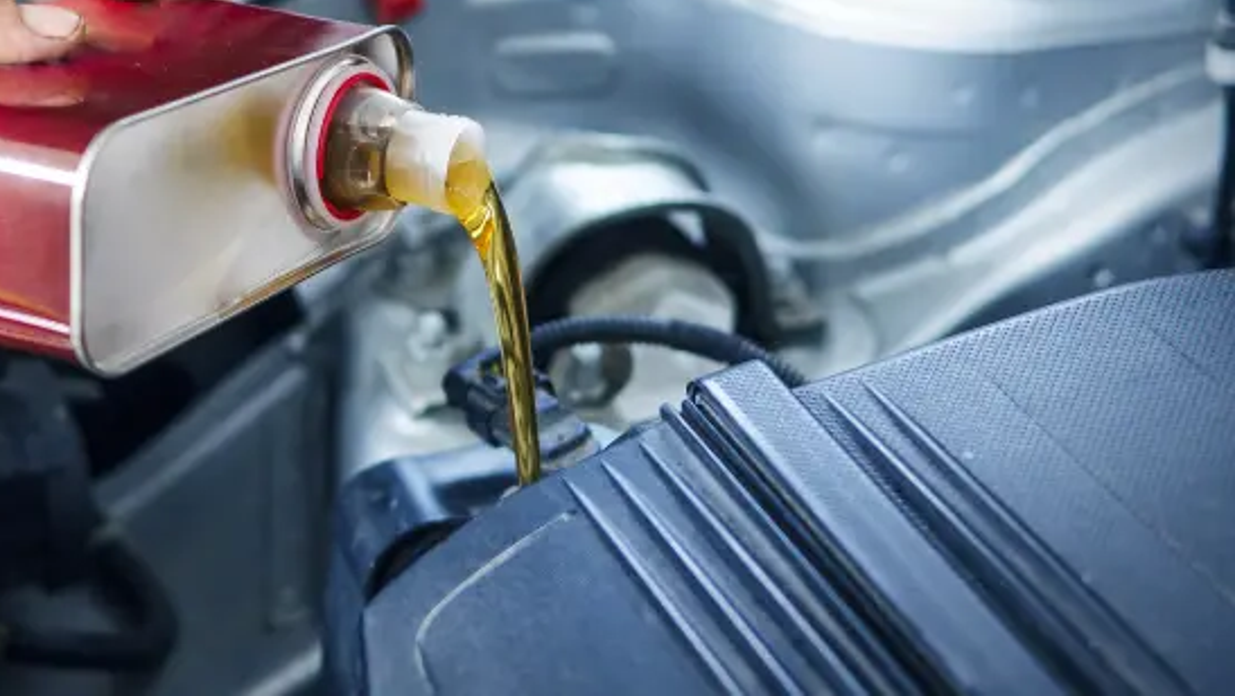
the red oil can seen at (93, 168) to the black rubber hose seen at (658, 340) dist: 281 millimetres
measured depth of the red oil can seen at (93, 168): 597 millimetres
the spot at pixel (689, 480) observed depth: 660 millimetres
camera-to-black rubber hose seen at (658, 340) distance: 813 millimetres
